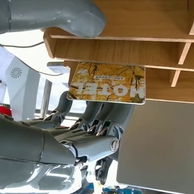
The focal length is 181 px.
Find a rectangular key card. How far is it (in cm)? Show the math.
Location: (108, 83)
Opposite edges: (72, 80), (145, 85)
Size in the image = √((145 - 72)² + (85 - 80)²) = 73 px
Real size ≈ 5.7 cm
Depth = focal length × real size / size in the image = 181 × 5.7 / 73 = 14.1 cm
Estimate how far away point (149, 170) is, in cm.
28.3
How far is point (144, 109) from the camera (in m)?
0.344
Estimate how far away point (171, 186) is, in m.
0.268
